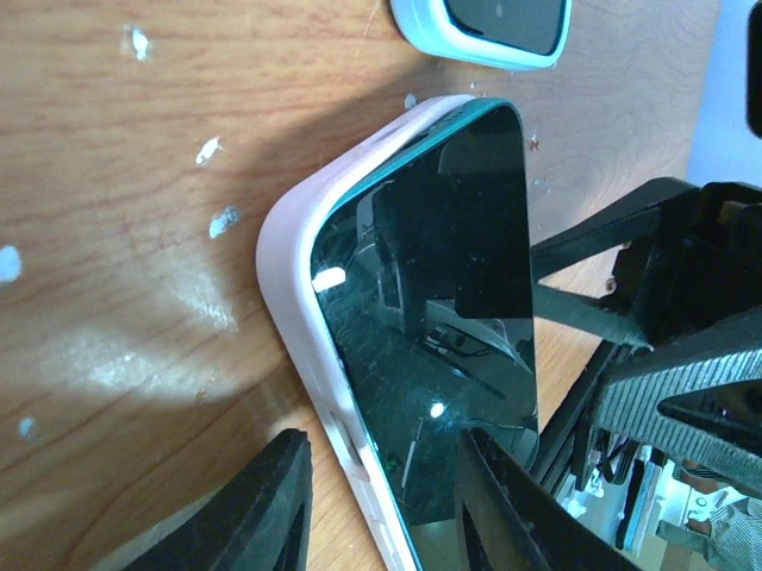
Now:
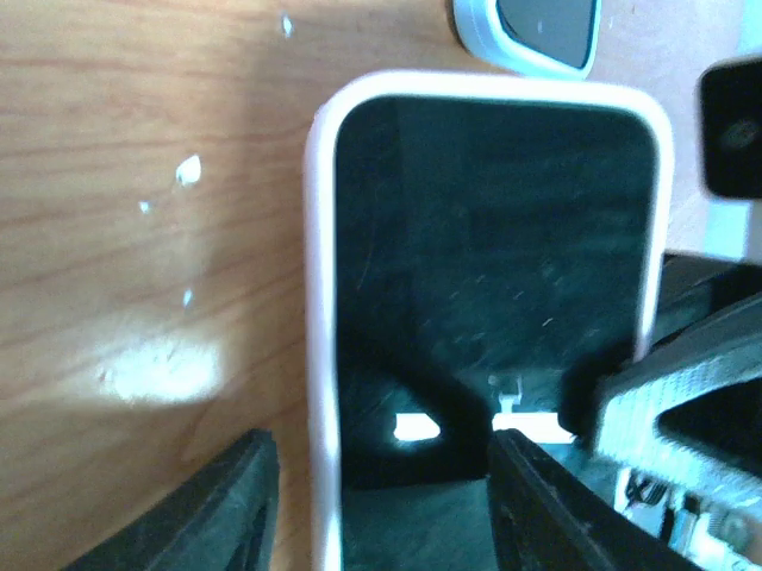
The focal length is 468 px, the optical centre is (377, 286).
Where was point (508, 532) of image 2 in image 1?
on the gripper
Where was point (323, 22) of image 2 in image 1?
[201, 29]
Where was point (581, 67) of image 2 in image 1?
[550, 53]
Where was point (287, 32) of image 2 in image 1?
[145, 50]
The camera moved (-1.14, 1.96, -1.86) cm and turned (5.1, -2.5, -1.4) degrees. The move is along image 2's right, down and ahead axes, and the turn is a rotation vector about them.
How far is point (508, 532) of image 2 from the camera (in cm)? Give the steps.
In image 1: it moves with the camera, so can't triangulate
Depth ≈ 8.2 cm
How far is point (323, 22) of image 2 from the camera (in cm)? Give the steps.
In image 1: (201, 29)
Lens distortion: small
Corrected for the turn = (201, 29) rotated by (-5.1, 2.5, 1.4) degrees = (236, 80)
Parallax in x = 236 - 323 = -87 px
Pixels from centre = 236 - 377 = -141 px
Depth = (focal length × move right - pixels from centre × move ahead) / parallax = (468 × (-1.14) - (-141) × (-1.86)) / (-87) = (-533.52 - 262.26) / (-87) = -795.78 / (-87) = 9.1 cm
